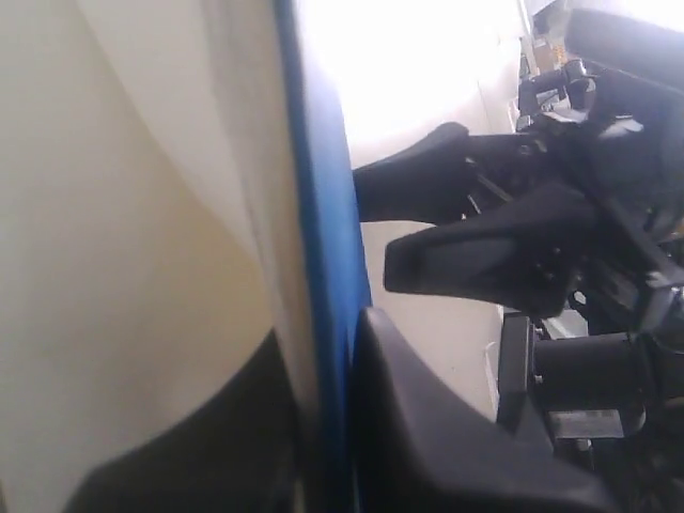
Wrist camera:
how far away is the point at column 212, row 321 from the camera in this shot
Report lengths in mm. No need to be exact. 169
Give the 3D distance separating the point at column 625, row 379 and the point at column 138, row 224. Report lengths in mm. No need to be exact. 464
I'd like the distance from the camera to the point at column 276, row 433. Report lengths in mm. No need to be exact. 68
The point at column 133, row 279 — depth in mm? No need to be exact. 147
